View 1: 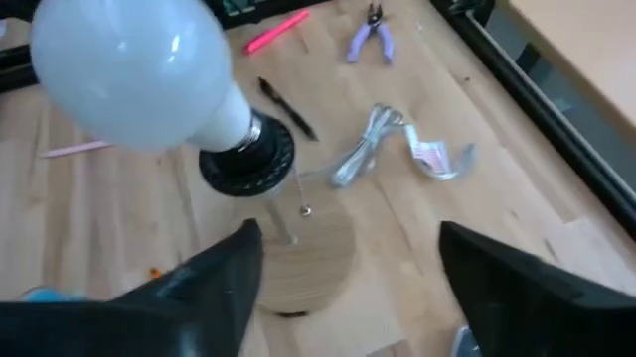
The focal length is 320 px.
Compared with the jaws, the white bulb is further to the left in the image.
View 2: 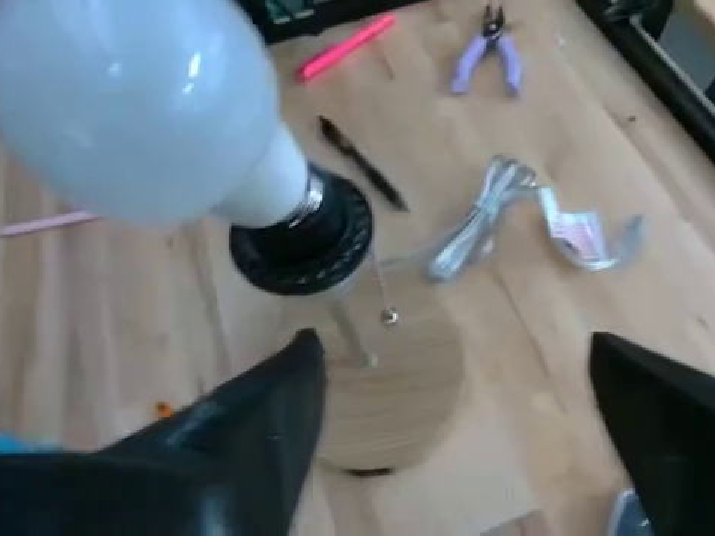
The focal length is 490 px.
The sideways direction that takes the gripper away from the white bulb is right.
